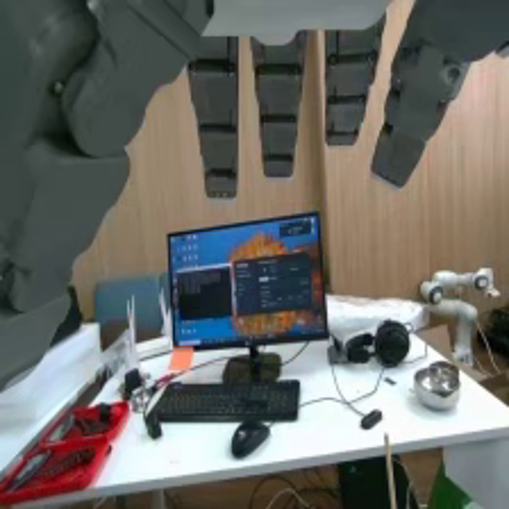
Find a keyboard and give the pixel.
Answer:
column 228, row 401
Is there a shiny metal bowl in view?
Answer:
yep
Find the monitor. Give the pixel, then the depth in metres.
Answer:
column 246, row 282, 1.088 m
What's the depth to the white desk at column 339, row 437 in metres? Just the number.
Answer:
0.757
